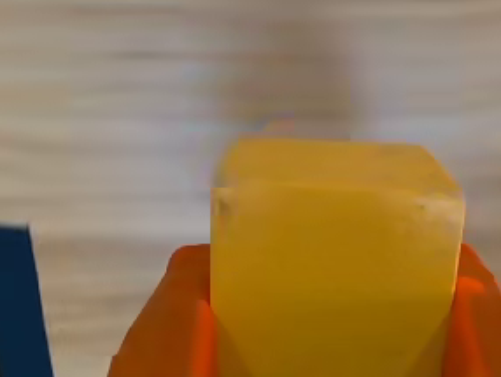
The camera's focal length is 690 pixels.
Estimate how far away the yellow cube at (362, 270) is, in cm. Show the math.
Physical span ~ 4.2 cm
Edges: (211, 264), (454, 274)
Apparent span = sqrt((454 - 211)**2 + (274 - 264)**2) = 243 px
Distance from the camera = focal length * physical span / apparent span = 690 * 4.2 / 243 = 11.9 cm
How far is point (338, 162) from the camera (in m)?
0.129
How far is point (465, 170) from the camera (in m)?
0.219
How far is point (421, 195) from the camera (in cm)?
11.5
